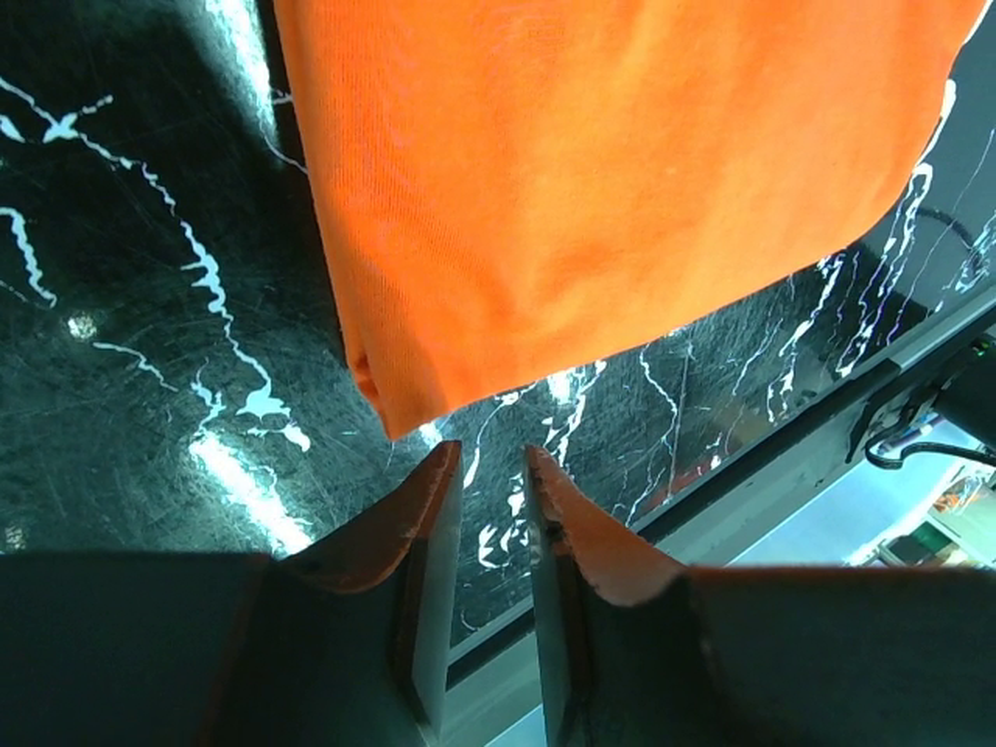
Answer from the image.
What's the remaining forward stroke to the orange t-shirt at pixel 551,179, in mm? Number only. -> 36
left or right of the gripper, the orange t-shirt at pixel 551,179? -> right
